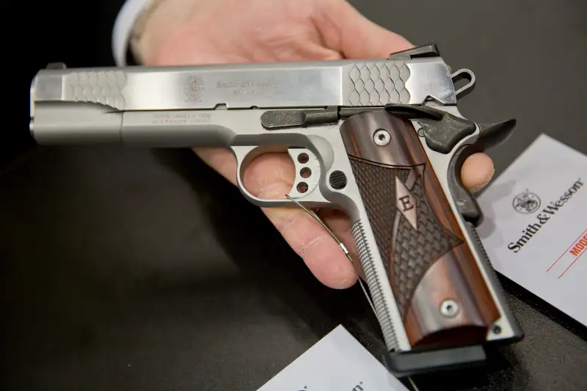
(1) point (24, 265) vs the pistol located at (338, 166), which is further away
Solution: Point (24, 265).
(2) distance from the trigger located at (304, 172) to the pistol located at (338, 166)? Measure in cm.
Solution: About 2.8 centimetres.
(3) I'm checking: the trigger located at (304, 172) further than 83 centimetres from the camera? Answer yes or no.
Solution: No.
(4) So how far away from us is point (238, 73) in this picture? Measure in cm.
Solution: About 33.7 centimetres.
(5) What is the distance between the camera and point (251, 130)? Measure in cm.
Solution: About 33.4 centimetres.
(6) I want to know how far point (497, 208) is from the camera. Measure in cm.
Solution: About 36.1 centimetres.
